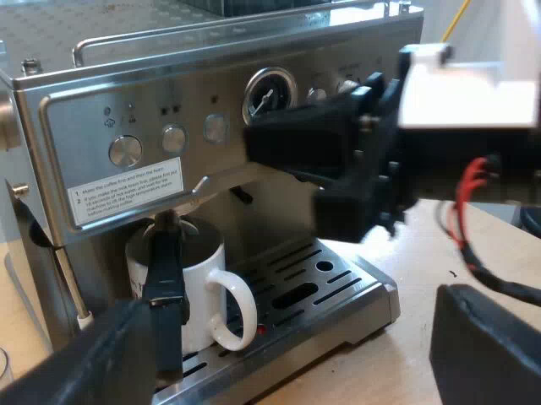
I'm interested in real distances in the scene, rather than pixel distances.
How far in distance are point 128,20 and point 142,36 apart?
0.249 feet

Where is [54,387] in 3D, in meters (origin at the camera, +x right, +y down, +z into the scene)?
(-0.034, 0.026, 0.079)

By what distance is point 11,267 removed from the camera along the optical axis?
0.535 m

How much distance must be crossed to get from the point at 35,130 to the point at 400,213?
0.183 metres

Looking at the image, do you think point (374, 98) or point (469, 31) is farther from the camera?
point (469, 31)

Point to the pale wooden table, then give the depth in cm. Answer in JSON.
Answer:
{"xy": [423, 253], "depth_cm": 67.6}

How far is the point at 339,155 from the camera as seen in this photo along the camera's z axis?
0.243 meters

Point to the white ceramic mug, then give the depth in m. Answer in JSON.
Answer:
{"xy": [199, 278], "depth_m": 0.406}

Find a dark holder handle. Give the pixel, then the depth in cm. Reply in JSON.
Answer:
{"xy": [166, 287], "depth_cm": 30.8}

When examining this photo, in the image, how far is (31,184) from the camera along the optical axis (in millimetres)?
294

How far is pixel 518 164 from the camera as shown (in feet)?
0.665

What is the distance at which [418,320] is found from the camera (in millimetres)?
571

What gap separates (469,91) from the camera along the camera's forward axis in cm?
20.6

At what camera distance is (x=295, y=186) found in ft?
1.823

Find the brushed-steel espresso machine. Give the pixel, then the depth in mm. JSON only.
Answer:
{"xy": [169, 93], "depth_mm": 295}

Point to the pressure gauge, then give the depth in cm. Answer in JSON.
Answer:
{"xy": [269, 91], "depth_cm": 34.3}

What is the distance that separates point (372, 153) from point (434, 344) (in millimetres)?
100

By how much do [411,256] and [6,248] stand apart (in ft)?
1.700

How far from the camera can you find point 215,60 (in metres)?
0.305

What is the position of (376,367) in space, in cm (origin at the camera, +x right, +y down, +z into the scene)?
(9.9, 15.2, 51.3)

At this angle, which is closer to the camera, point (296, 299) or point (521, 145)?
point (521, 145)

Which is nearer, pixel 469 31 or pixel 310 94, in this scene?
pixel 310 94
